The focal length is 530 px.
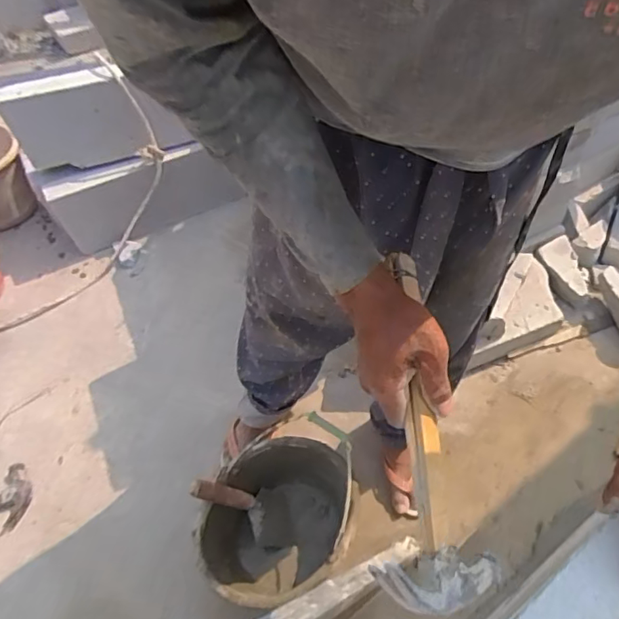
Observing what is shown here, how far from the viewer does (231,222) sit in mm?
1585

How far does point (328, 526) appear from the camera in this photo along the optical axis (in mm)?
1018

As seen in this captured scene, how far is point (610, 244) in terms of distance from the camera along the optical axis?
4.468 ft

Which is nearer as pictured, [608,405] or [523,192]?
[523,192]

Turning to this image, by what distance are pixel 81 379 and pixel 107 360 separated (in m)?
0.074

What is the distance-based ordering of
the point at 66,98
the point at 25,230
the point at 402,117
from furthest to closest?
the point at 25,230
the point at 66,98
the point at 402,117

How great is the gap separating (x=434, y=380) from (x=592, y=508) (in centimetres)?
82.8

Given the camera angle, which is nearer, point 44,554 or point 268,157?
point 268,157

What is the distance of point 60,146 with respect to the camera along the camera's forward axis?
1.470 metres

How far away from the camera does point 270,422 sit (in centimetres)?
117.3

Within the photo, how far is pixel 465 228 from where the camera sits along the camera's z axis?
1.879 feet

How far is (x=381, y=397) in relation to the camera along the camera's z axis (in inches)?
16.92

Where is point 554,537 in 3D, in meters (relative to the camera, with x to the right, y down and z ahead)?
(0.505, 0.468, 0.979)

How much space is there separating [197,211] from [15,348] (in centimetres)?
58.9

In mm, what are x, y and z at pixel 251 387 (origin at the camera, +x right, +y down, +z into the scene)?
(-105, 163, 1098)

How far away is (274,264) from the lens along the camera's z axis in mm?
742

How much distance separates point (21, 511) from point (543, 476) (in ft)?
3.675

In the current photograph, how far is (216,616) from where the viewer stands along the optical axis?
3.340 ft

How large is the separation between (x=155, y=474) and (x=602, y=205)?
1410 millimetres

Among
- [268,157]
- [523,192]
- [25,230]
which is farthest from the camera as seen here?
[25,230]

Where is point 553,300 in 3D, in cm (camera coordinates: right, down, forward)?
(62.4, -2.2, 125.1)

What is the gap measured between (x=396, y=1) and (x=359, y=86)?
0.067 metres

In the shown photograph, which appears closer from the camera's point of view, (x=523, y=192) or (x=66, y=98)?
(x=523, y=192)
